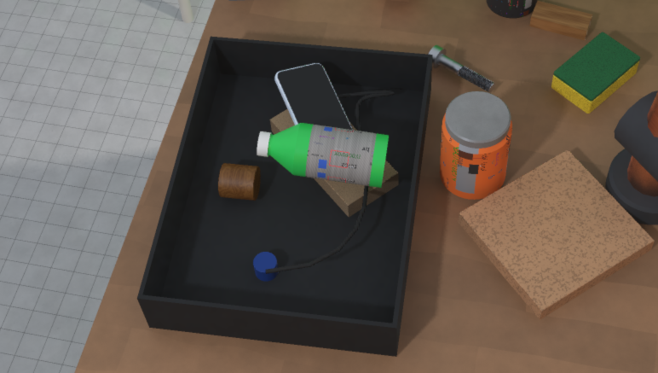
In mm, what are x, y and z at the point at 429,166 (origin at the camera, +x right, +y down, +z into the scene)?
(131, -27, 1423)

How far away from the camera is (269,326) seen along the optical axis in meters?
1.26

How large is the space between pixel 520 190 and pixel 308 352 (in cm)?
33.5

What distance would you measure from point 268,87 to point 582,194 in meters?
0.45

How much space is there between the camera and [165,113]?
256.1 cm

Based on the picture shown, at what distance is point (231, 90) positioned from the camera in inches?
59.30

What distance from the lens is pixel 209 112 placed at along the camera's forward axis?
148.1 centimetres

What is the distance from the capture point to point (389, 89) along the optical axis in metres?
1.49

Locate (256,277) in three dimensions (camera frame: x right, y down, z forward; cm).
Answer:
(-9.0, 11.2, 134.0)

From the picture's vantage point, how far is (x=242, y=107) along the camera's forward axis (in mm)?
1489

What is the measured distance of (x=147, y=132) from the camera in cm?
253.3

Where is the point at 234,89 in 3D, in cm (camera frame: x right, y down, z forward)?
(-13.0, -13.5, 150.8)

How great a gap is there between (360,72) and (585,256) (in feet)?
1.29

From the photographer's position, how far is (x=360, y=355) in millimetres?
1279

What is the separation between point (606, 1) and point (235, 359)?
29.45 inches

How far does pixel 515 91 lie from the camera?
1.48 m

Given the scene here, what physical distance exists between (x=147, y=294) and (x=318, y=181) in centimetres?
27.3

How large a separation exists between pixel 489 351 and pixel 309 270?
24.0 cm
